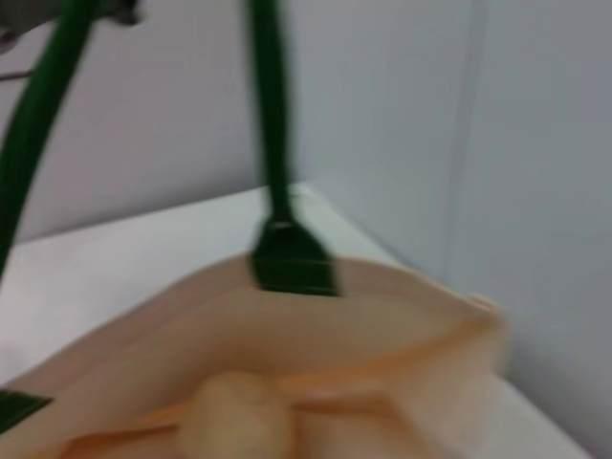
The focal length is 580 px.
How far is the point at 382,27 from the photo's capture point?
552 millimetres

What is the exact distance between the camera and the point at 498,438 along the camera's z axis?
406 mm

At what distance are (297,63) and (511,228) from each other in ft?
1.274

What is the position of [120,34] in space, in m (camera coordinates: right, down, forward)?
(-0.204, -0.209, 0.621)

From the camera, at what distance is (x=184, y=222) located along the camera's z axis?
2.302ft

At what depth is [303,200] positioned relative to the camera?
29.45 inches

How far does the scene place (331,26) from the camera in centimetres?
63.1

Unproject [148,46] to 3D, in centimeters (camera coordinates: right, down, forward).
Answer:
(-18.1, -20.4, 64.5)

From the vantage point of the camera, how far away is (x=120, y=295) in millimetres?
576

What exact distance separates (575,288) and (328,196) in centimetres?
38.5

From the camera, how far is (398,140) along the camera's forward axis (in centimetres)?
57.8

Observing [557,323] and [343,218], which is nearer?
[557,323]

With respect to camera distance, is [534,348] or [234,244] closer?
[534,348]

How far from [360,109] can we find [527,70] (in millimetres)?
231

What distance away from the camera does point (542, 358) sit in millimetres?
456

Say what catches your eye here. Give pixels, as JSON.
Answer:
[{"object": "egg yolk pastry", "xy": [233, 416]}]

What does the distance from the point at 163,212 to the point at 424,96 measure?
1.189ft
